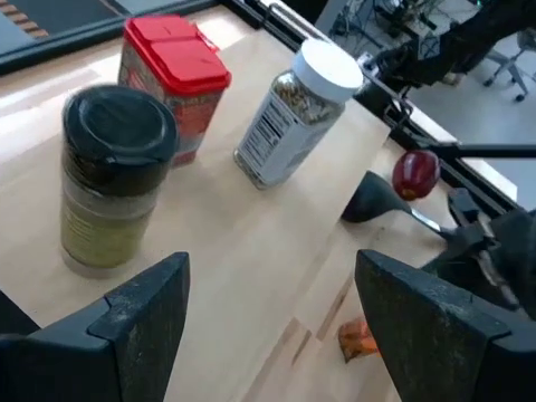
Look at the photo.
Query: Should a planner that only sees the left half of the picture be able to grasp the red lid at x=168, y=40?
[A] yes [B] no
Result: A
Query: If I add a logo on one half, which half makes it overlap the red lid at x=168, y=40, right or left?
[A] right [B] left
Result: B
